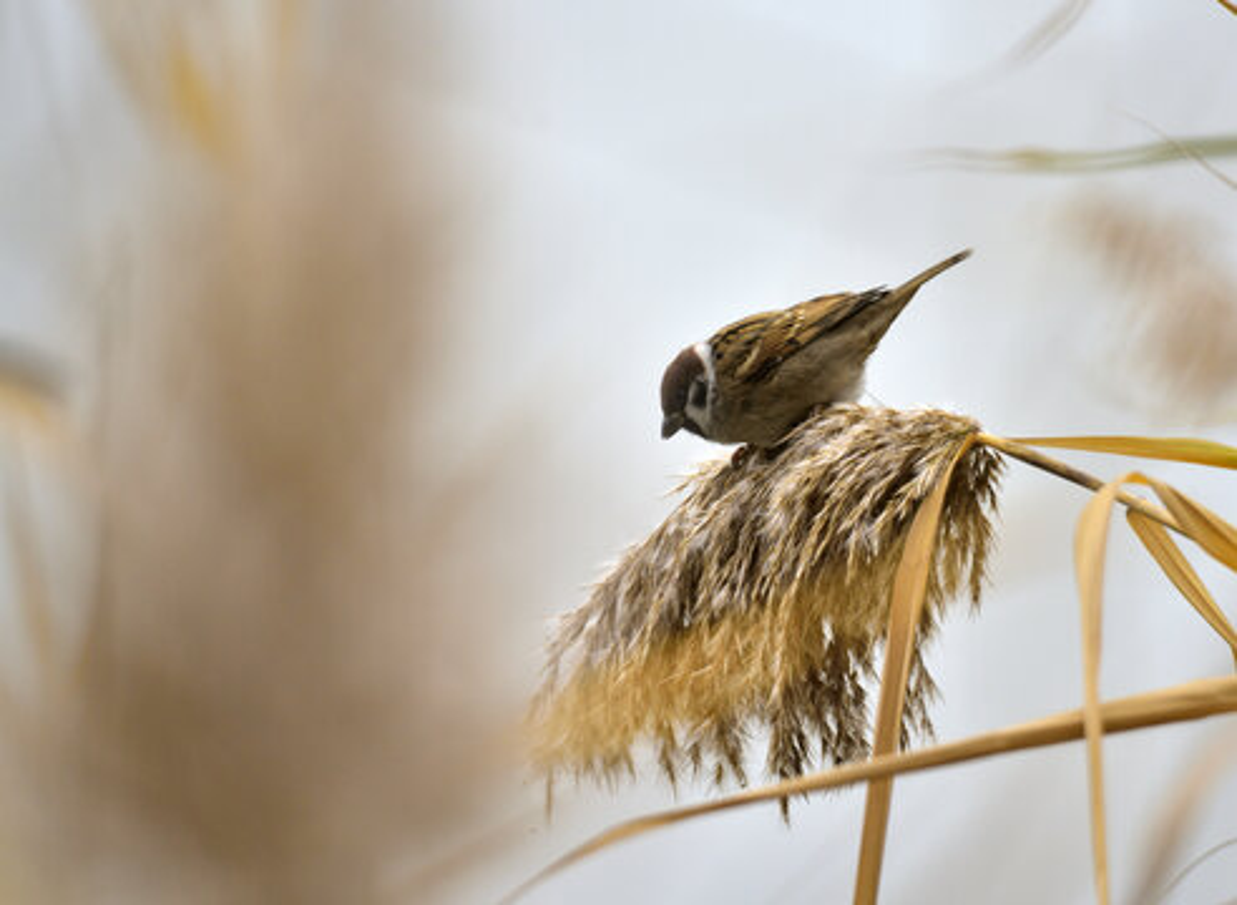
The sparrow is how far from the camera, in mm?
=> Around 684 millimetres.
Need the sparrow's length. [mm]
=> Around 133 millimetres.
